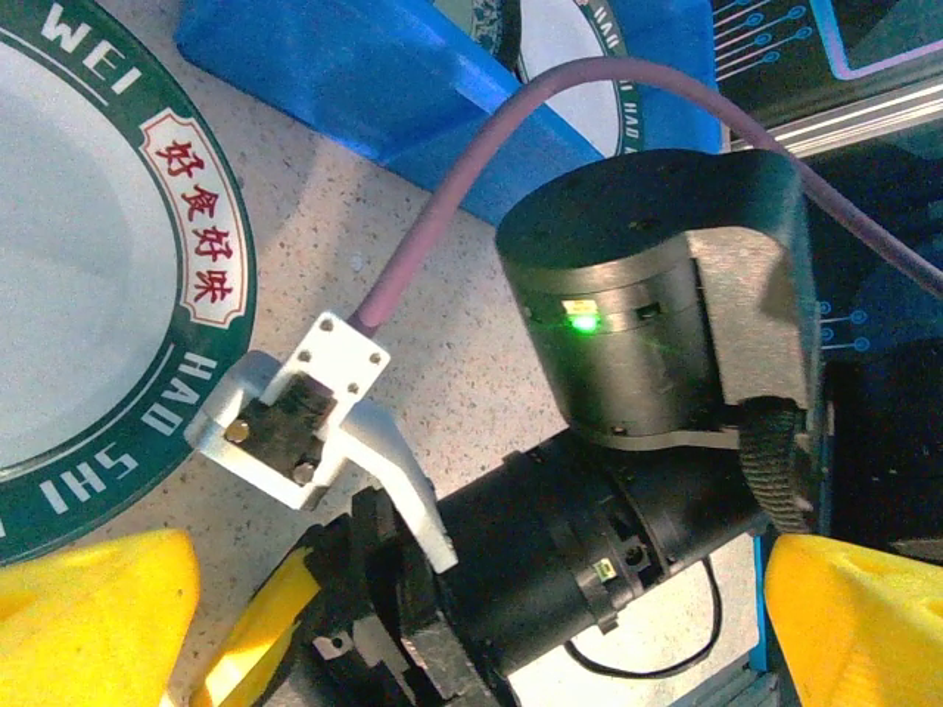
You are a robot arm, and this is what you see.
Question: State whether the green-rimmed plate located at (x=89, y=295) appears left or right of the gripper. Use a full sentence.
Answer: The side of the gripper that the green-rimmed plate located at (x=89, y=295) is on is the left.

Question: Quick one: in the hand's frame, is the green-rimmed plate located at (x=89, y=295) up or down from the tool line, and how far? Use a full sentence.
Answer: In the gripper frame, the vertical correction needed to align with the green-rimmed plate located at (x=89, y=295) is 0.6 centimetres up.

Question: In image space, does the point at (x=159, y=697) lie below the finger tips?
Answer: Yes.

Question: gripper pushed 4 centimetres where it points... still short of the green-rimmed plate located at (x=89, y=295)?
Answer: Yes.

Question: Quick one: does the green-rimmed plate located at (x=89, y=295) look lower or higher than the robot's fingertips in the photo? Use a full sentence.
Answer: The green-rimmed plate located at (x=89, y=295) is higher in the photo.

